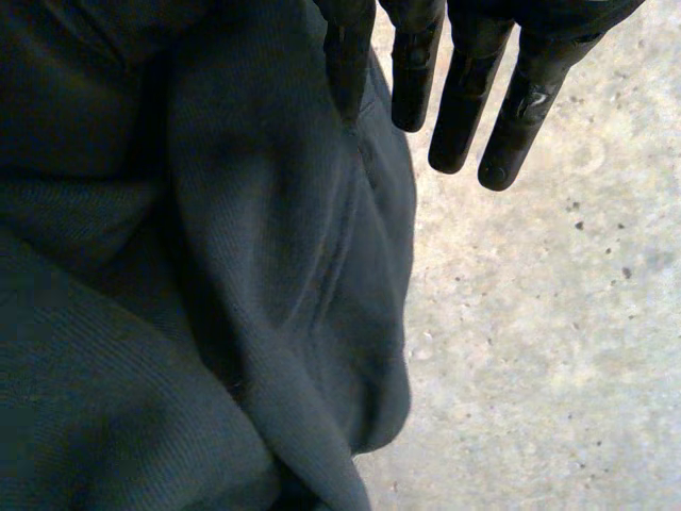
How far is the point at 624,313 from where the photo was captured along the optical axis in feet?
1.54

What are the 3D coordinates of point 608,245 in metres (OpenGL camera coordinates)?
(0.296, 0.007, -0.454)

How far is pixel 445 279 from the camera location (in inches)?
20.13

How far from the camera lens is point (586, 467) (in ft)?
1.75

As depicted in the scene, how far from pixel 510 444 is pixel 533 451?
0.099 feet

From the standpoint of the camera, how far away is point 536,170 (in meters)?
0.45

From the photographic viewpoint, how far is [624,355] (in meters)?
0.48

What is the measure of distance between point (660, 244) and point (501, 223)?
162mm

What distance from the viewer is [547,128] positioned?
1.432ft

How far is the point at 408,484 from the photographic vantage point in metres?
0.61

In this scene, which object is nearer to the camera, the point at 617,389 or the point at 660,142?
the point at 660,142

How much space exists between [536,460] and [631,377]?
0.16 metres

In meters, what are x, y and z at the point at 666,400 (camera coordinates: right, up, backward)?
(0.385, -0.174, -0.485)

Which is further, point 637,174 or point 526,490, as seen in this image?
point 526,490

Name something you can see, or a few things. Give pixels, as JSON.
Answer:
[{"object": "black cloth", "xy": [212, 267]}]

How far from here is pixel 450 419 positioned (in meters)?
0.56

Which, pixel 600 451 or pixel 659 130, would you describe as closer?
pixel 659 130

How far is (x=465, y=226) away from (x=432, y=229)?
3.8 centimetres
